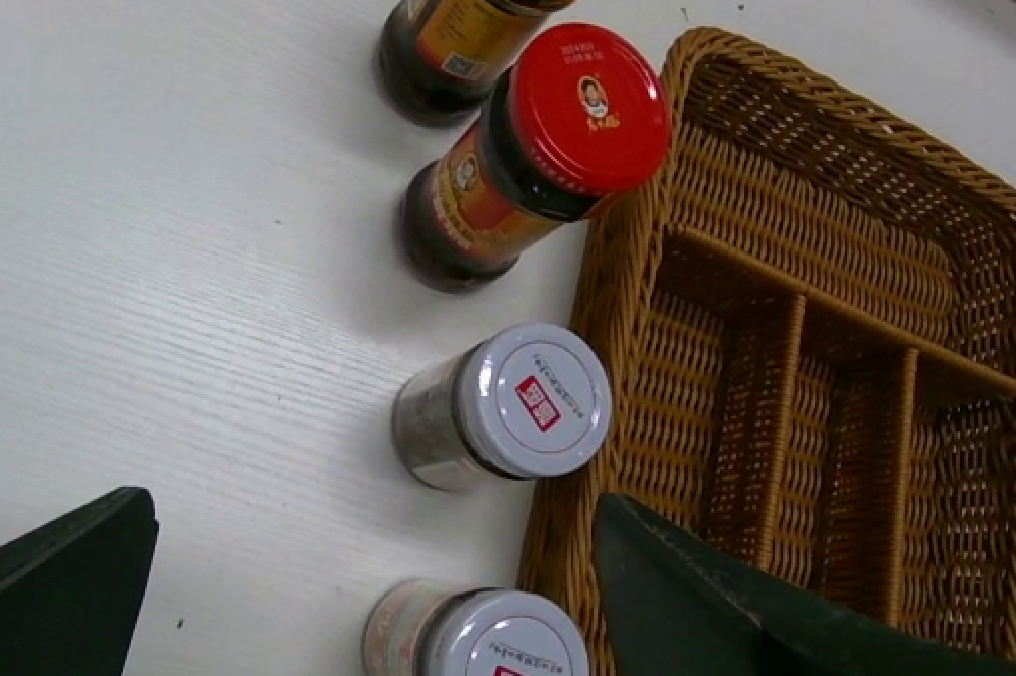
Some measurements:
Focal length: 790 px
Any idea how wide the jar near (x=570, y=131) is? -> 56 mm
The jar near (x=570, y=131) and the wicker tray: which is further from the camera? -> the wicker tray
What distance is there between the jar near (x=570, y=131) and the wicker tray near (x=811, y=310)? -> 218 mm
